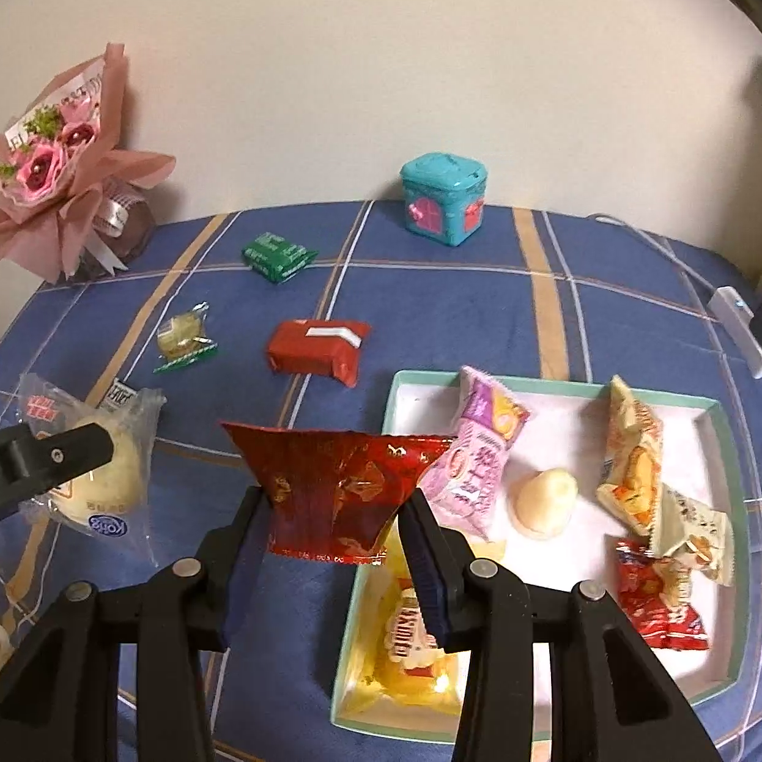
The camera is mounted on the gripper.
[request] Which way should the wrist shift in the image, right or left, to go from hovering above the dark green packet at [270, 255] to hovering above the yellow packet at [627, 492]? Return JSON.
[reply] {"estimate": "right"}
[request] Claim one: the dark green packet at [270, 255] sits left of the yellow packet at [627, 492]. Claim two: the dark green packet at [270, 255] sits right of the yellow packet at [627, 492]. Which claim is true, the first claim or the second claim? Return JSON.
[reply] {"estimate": "the first claim"}
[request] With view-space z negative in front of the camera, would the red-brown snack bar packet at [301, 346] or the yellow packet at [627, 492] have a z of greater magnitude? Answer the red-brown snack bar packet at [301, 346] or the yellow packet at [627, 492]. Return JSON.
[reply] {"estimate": "the red-brown snack bar packet"}
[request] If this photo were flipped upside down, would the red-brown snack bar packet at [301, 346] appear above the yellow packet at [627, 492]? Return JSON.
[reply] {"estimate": "no"}
